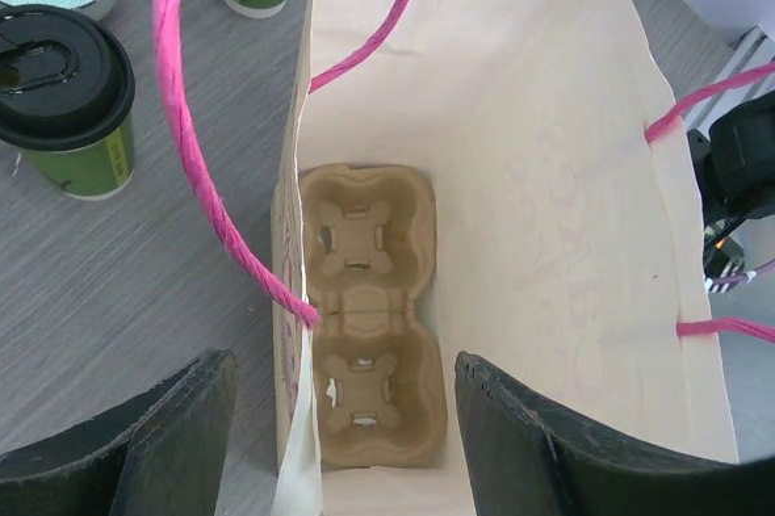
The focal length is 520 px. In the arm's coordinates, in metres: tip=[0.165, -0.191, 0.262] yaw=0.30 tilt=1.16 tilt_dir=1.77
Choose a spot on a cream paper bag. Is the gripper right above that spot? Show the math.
Cream paper bag: pixel (514, 89)
Where the gripper would land: (267, 410)
Gap right in the picture ≈ 0.120 m
Gap up in the picture ≈ 0.175 m
Picture right, in the arm's axes = (cos(yaw), sin(yaw)) = (cos(0.30), sin(0.30)) = (0.955, 0.296)
Picture up, in the arm's axes = (-sin(yaw), cos(yaw)) = (-0.296, 0.955)
Move = gap right × picture right + gap up × picture up = 0.120 × (0.955, 0.296) + 0.175 × (-0.296, 0.955) = (0.063, 0.203) m
New position = tip + move = (0.165, -0.191) + (0.063, 0.203) = (0.228, 0.012) m
Length of the move = √(0.063² + 0.203²) = 0.213 m
Lined up (within 0.02 m)? 0.213 ≥ 0.02, so no
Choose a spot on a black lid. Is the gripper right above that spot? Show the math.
Black lid: pixel (46, 80)
Where the gripper would land: (267, 410)
Gap right in the picture ≈ -0.137 m
Gap up in the picture ≈ 0.165 m
Picture right, in the arm's axes = (cos(yaw), sin(yaw)) = (cos(0.30), sin(0.30)) = (0.955, 0.296)
Picture up, in the arm's axes = (-sin(yaw), cos(yaw)) = (-0.296, 0.955)
Move = gap right × picture right + gap up × picture up = -0.137 × (0.955, 0.296) + 0.165 × (-0.296, 0.955) = (-0.180, 0.117) m
New position = tip + move = (0.165, -0.191) + (-0.180, 0.117) = (-0.015, -0.074) m
Length of the move = √((-0.180)² + 0.117²) = 0.215 m
Lined up (within 0.02 m)? 0.215 ≥ 0.02, so no
